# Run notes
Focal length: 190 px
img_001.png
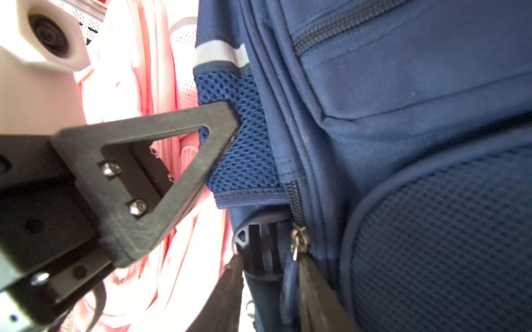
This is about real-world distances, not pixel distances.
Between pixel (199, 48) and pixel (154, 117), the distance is 0.045 metres.
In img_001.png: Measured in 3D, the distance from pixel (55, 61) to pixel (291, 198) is 0.150 metres.
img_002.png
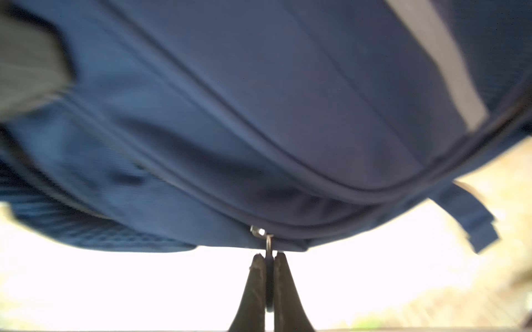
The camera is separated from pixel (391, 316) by 0.205 metres.
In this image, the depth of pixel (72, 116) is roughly 0.060 metres.
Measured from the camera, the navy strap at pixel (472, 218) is 0.164 metres away.
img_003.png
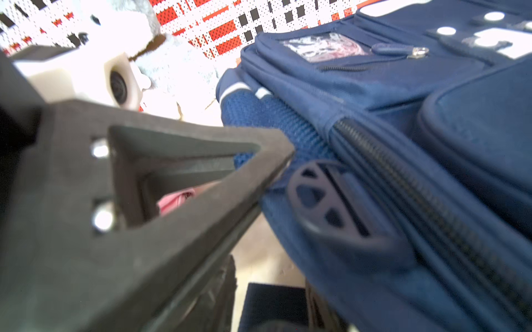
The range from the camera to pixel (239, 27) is 0.468 metres.
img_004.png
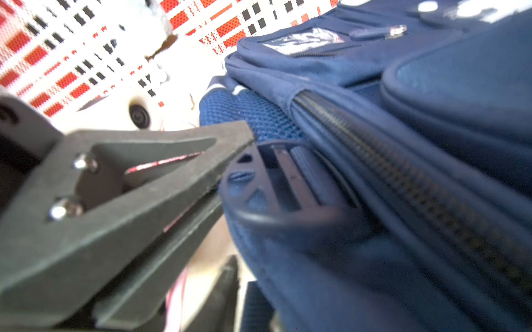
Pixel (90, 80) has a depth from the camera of 0.522 metres.
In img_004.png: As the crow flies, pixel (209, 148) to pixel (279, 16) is 0.564 metres.
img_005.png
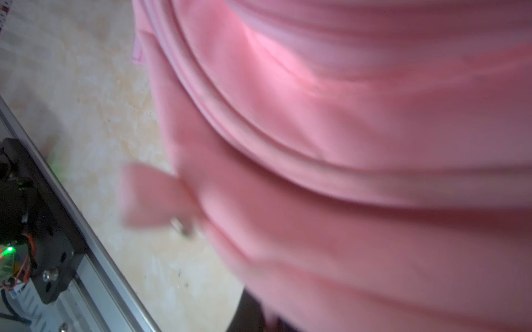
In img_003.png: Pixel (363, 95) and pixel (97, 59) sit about 0.148 metres from each other.
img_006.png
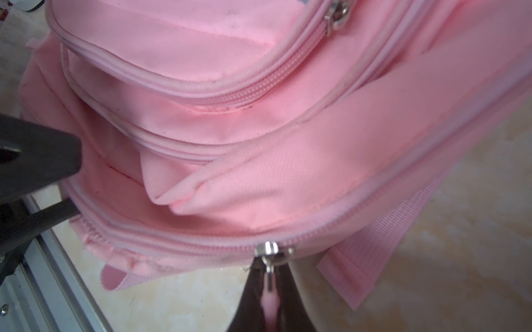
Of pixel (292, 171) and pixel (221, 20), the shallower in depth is pixel (292, 171).
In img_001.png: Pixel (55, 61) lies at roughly 0.105 metres from the camera.
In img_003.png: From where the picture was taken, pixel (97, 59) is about 0.104 metres away.
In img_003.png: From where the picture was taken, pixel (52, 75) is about 0.089 metres away.
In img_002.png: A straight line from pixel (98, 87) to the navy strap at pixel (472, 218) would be 0.265 metres long.
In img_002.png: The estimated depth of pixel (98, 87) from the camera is 0.056 metres.
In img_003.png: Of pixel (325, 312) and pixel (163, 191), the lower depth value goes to pixel (325, 312).
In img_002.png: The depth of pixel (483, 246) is 0.176 metres.
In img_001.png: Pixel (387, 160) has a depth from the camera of 0.073 metres.
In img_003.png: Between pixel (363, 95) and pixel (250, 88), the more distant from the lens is pixel (250, 88).
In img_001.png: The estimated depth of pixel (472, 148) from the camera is 0.056 metres.
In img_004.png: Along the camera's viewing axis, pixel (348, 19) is 0.252 metres out.
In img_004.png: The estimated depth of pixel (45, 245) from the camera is 0.049 metres.
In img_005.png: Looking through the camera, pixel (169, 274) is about 0.149 metres away.
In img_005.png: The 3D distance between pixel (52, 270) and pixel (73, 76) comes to 0.196 metres.
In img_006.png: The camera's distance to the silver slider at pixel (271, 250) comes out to 0.080 metres.
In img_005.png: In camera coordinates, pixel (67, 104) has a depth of 0.218 metres.
